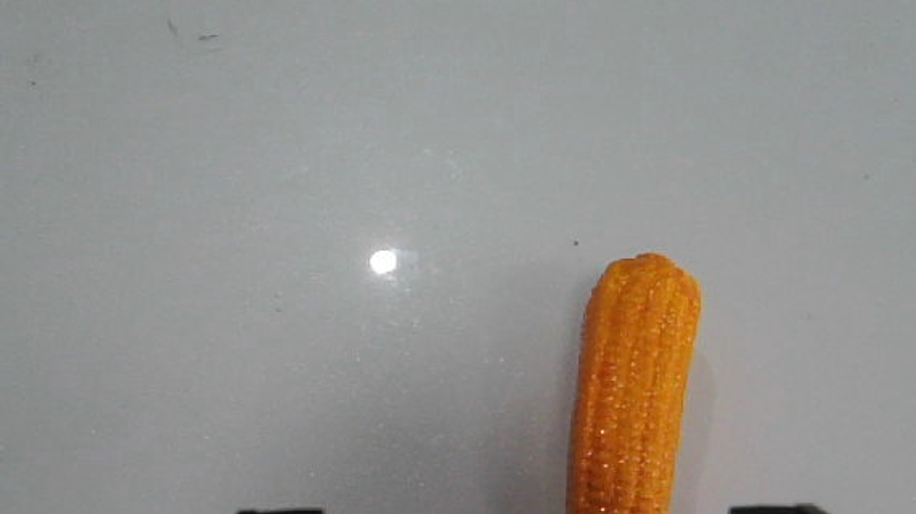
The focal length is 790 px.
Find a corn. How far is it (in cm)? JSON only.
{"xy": [645, 302], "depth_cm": 31.1}
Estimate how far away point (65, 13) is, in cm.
44.0
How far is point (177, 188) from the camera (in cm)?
38.9
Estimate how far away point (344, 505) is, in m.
0.32
